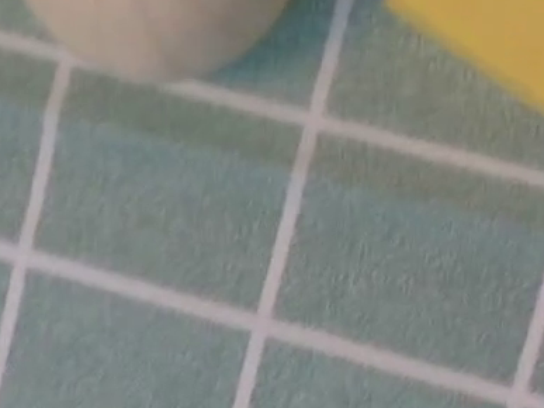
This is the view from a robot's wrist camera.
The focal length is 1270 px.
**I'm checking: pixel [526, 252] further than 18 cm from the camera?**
yep

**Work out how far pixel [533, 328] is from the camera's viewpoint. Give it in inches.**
9.3 in

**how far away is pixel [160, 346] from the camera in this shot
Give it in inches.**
9.6 in

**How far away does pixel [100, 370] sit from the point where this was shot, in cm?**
24.6 cm

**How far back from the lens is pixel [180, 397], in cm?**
24.5 cm

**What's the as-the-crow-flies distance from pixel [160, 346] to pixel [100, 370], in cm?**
1.3 cm

